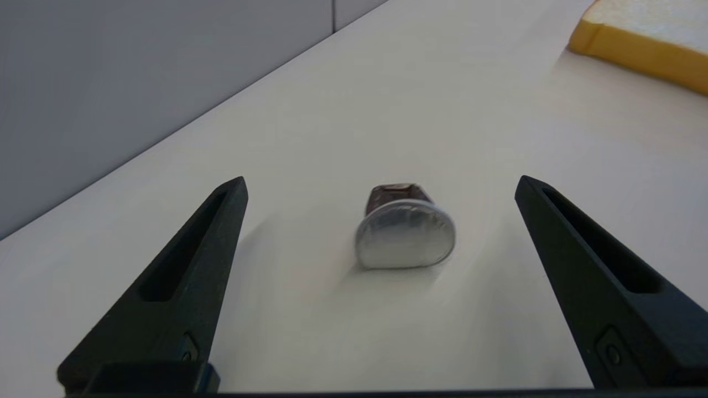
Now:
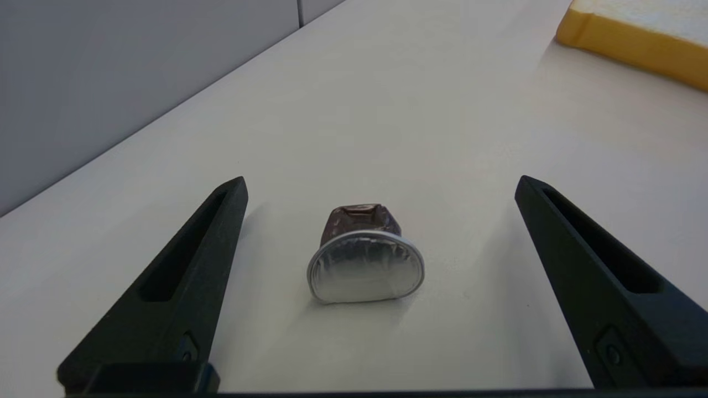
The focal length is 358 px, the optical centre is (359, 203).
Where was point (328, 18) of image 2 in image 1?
[358, 25]
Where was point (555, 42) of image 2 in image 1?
[568, 50]
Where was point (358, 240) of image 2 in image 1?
[401, 208]
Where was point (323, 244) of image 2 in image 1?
[368, 213]
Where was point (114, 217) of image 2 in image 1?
[175, 194]
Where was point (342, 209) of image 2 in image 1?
[381, 187]
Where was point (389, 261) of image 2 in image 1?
[427, 227]
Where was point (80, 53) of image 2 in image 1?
[154, 50]
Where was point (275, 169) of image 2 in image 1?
[315, 156]
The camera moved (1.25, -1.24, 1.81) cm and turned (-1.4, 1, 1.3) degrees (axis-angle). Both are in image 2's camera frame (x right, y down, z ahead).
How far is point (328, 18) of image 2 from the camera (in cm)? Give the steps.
Match in image 1: (358, 25)
Lens distortion: small
With the camera's turn undone = (358, 25) rotated by (1.4, -1, -1.3) degrees = (348, 14)
Parallax in x = 348 - 328 = 20 px
Pixels from centre = 348 - 359 = -11 px
Depth = (focal length * move right - pixels from centre * move ahead) / parallax = (358 * 1.25 - (-11) * 1.81) / 20 = (447.5 - (-19.91)) / 20 = 467.41 / 20 = 23.4 cm
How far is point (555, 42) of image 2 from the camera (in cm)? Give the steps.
Match in image 1: (568, 50)
Lens distortion: small
With the camera's turn undone = (568, 50) rotated by (1.4, -1, -1.3) degrees = (558, 36)
Parallax in y = 36 - 42 = -6 px, too small to triangulate
Estimated depth ~ 22.5 cm
